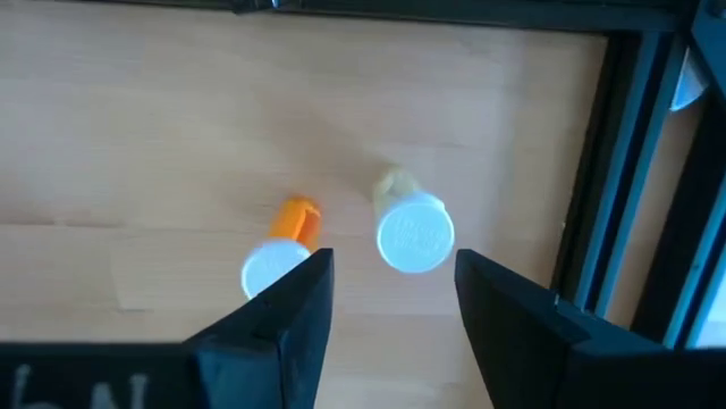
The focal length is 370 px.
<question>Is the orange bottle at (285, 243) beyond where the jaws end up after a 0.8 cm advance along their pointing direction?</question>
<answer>Yes.</answer>
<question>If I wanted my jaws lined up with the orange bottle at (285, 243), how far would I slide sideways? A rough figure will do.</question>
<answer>Roughly 4 cm to the left for the orange bottle at (285, 243).</answer>
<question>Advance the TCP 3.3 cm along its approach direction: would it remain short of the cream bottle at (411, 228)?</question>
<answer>No.</answer>
